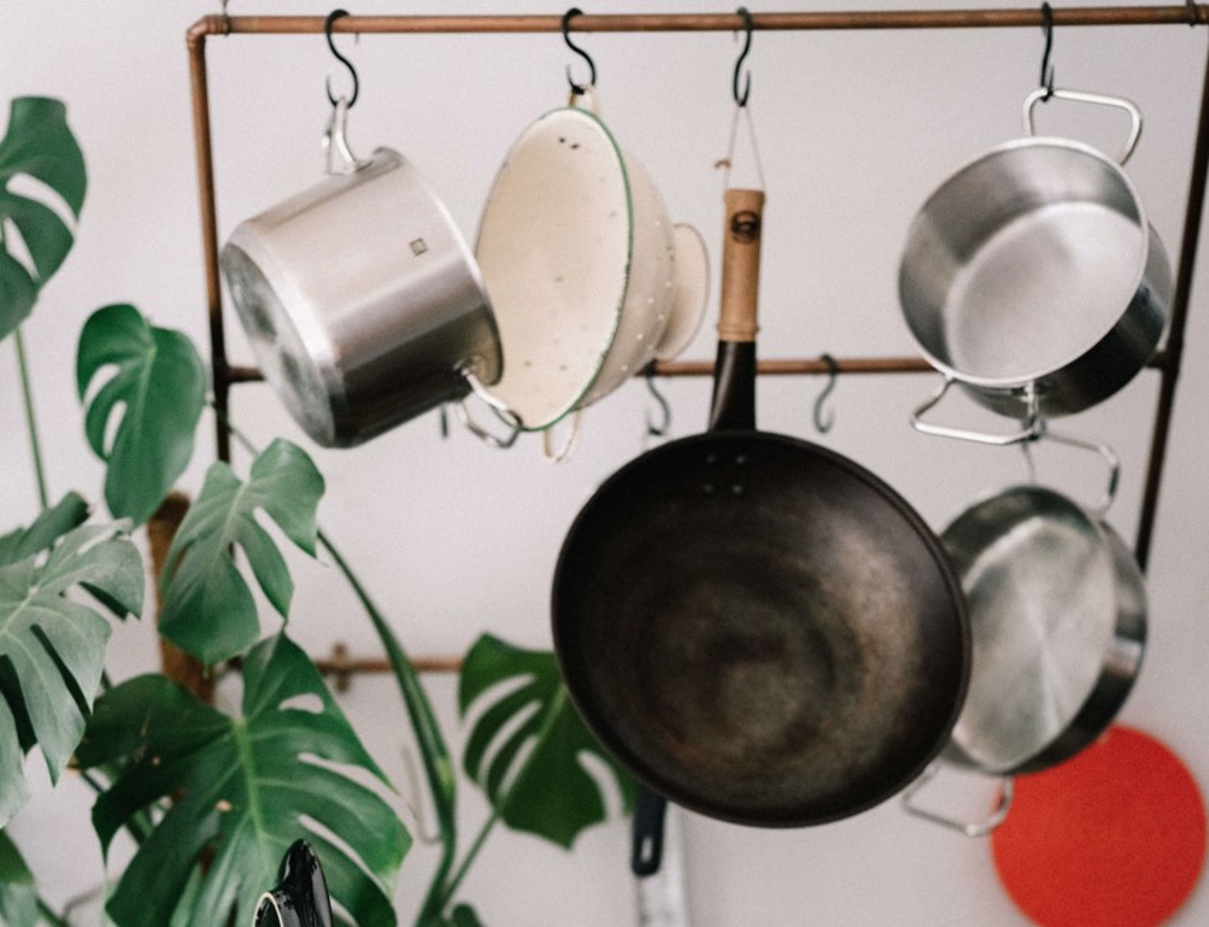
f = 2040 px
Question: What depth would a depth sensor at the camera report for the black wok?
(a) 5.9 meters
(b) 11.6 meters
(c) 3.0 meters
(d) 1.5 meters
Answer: d

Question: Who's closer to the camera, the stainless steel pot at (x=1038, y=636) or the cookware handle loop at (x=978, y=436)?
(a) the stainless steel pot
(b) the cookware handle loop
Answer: b

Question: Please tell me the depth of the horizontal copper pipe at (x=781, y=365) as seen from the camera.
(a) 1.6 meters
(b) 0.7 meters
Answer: a

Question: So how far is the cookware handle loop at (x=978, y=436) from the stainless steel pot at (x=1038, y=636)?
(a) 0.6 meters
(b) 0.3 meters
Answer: b

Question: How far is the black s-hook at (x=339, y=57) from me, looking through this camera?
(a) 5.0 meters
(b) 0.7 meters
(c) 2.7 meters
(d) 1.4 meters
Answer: d

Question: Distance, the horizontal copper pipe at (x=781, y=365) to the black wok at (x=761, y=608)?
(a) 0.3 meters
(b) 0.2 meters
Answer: b

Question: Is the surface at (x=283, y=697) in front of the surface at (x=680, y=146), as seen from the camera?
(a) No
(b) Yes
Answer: b

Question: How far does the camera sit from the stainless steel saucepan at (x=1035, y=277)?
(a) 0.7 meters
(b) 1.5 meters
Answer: b

